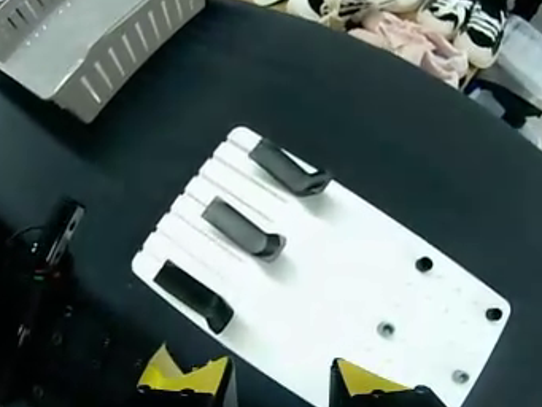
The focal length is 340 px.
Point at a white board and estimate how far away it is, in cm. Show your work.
Position in the image: (345, 293)
Endpoints: (268, 376), (379, 210)
Size in pixels = √((379 − 268)² + (376 − 210)²) = 200 px
True size ≈ 15.8 cm
Distance from the camera = focal length × true size ÷ size in pixels = 340 × 15.8 ÷ 200 = 26.9 cm
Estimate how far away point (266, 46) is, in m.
0.326
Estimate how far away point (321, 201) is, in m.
0.271
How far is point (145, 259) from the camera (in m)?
0.264
